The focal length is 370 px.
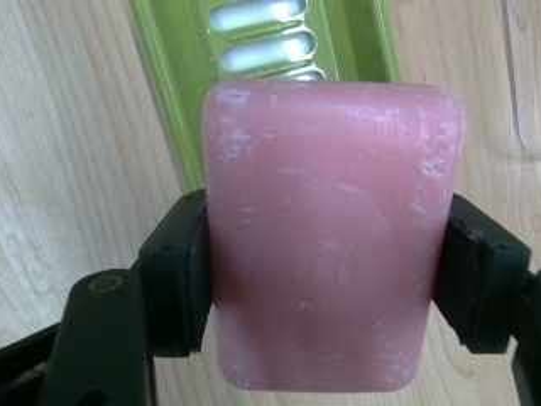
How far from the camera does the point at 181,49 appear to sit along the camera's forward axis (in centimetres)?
14.3

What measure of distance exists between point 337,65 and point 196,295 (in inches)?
4.60

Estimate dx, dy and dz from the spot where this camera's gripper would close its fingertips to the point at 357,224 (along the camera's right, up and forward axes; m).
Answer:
(0.000, 0.004, -0.040)

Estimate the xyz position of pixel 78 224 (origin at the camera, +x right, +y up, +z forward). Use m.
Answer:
(-0.087, -0.010, 0.173)

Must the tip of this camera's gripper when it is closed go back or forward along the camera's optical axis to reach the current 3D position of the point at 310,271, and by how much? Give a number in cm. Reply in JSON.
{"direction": "back", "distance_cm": 3.6}

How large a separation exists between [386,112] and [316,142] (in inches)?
0.54

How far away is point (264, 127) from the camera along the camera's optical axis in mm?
67

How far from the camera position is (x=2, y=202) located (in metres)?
0.169

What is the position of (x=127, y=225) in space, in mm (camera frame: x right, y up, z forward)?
(-66, -11, 174)

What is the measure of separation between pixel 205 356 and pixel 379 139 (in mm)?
159

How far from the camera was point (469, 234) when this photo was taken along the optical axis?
0.074 metres

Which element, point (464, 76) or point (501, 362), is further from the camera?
point (501, 362)

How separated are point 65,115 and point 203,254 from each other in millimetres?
125

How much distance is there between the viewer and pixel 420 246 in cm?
7.4

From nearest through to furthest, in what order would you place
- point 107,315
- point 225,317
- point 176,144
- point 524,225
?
1. point 107,315
2. point 225,317
3. point 176,144
4. point 524,225

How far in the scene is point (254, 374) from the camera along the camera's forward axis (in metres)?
0.085

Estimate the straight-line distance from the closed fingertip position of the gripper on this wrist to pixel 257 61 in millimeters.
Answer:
80

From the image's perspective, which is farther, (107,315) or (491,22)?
(491,22)

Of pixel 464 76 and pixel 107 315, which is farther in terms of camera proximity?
pixel 464 76

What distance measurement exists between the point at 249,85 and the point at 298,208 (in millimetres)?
25

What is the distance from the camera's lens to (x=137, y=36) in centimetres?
16.3

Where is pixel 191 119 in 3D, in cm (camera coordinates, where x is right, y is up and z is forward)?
(-2.9, 3.1, 13.7)

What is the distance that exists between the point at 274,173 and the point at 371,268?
28 mm

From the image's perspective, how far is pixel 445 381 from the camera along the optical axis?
0.658 feet

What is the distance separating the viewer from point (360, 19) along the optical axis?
0.139 m

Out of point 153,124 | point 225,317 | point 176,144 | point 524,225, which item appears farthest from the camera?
point 524,225

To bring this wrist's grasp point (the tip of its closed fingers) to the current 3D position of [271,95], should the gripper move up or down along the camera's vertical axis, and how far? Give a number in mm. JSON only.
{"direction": "up", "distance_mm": 28}
